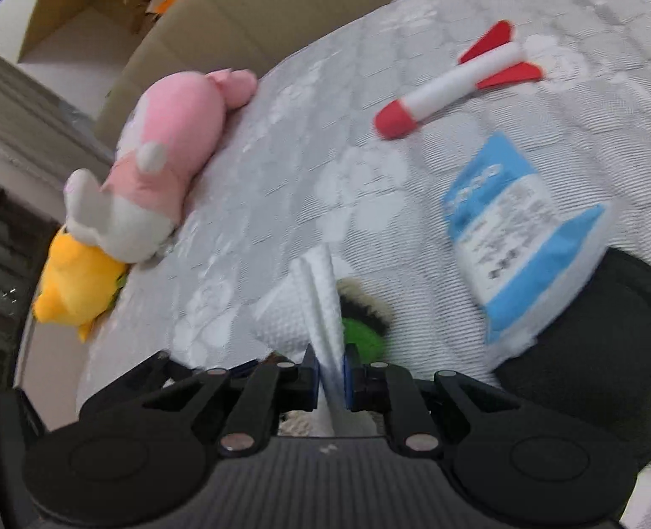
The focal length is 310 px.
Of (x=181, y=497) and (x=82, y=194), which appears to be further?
(x=82, y=194)

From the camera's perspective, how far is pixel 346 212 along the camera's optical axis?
278 millimetres

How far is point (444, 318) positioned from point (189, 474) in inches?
6.85

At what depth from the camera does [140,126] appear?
45.7cm

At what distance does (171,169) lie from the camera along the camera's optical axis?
0.493 m

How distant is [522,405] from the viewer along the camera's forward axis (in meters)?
0.062

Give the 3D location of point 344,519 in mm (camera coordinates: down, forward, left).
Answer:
(39, 36, -3)

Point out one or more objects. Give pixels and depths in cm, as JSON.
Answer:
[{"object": "yellow plush", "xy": [76, 283], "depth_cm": 55.1}, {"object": "folded white cloth", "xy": [316, 297], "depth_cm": 13.3}, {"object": "pink plush", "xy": [168, 161], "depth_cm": 48.0}, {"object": "red-and-white rocket toy", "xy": [455, 93], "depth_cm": 23.8}, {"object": "blue-and-white packet", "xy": [518, 245], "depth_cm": 11.8}]

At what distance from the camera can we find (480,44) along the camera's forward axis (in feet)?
0.679

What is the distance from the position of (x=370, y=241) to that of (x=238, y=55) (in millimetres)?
709

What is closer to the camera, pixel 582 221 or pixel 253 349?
pixel 582 221

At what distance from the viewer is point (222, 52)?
25.48 inches

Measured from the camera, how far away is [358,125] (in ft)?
1.080

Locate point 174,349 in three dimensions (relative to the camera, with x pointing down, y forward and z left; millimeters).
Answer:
(110, 371, 200)

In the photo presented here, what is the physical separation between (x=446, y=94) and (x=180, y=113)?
44.8cm

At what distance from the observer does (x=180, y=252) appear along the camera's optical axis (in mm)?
478

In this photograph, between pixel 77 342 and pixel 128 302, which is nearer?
pixel 128 302

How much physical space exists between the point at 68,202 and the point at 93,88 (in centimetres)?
99.9
